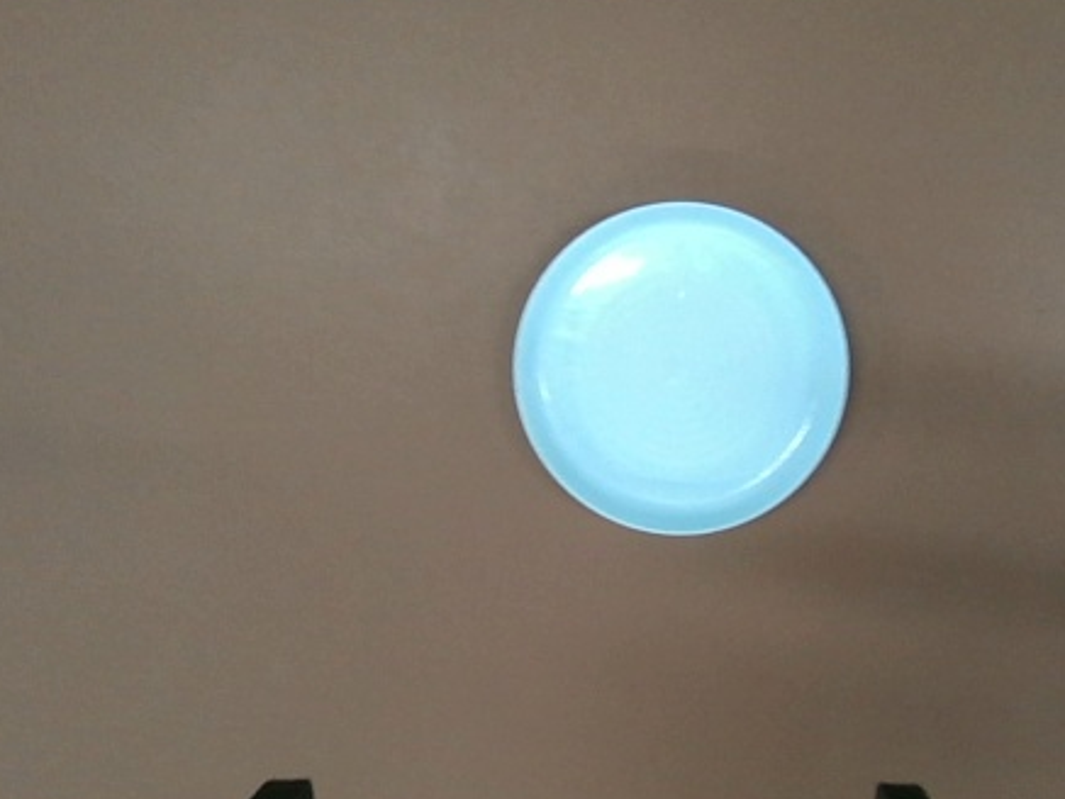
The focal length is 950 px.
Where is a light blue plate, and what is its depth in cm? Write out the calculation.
Position in the image: (681, 337)
Edge pixels: (515, 369), (846, 369)
Apparent span = 846 - 515 = 331 px
Actual span ≈ 18.6 cm
Depth = focal length * actual span / apparent span = 950 * 18.6 / 331 = 53.4 cm
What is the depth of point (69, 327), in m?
0.561
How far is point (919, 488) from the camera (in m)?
0.551
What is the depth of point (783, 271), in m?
0.522
